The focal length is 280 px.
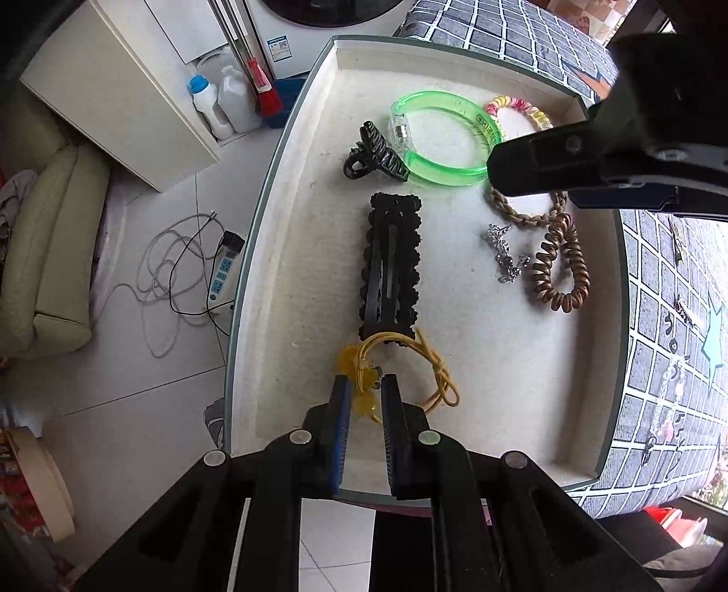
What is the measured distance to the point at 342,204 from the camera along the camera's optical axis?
15.6 cm

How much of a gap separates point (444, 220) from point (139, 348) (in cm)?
102.7

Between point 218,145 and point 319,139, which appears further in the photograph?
point 218,145

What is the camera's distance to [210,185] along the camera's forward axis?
77.7 centimetres

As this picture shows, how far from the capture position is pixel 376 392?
5.52 inches

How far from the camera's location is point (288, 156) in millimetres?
137

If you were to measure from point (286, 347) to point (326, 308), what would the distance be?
31 mm

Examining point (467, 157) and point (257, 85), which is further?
point (257, 85)

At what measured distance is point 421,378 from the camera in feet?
0.474

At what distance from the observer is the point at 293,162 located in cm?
14.5

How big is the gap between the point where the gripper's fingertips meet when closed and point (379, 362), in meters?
0.018

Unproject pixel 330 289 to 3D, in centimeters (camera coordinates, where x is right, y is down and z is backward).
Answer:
(-2.0, -1.1, -15.1)

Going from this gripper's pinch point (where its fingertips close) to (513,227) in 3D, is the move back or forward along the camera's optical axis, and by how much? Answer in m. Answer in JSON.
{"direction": "forward", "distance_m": 0.019}

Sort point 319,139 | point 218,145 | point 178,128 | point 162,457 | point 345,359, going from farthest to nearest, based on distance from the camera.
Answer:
1. point 218,145
2. point 162,457
3. point 178,128
4. point 319,139
5. point 345,359

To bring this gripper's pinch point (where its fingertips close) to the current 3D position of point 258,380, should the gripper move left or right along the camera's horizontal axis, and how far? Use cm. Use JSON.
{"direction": "left", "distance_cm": 6.0}

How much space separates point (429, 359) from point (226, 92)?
966 mm

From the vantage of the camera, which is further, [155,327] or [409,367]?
[155,327]

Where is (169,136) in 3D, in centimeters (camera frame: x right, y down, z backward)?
(-59.9, -52.8, -56.9)

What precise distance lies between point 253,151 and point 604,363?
3.360ft

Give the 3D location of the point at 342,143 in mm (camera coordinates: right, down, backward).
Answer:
(-16, -111, -161)

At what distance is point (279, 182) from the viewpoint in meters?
0.134

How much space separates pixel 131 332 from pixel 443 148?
107.1 centimetres

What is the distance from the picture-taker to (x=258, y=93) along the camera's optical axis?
0.604 m

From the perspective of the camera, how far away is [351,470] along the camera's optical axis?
0.435 feet

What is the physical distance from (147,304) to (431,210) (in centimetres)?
97.9

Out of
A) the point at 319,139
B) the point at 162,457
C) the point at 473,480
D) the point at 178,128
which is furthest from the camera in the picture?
the point at 162,457

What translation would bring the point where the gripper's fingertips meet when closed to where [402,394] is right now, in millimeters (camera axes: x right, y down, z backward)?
(19, 9, -13)
